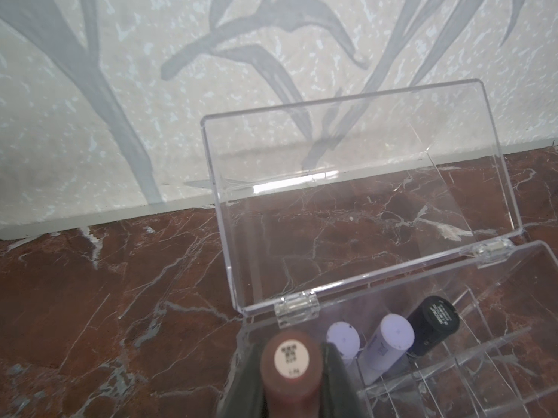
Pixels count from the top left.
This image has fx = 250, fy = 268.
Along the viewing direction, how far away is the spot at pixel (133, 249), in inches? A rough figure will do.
11in

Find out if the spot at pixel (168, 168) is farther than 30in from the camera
no

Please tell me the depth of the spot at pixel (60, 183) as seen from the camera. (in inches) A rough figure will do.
12in

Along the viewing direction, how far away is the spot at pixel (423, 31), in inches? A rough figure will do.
11in

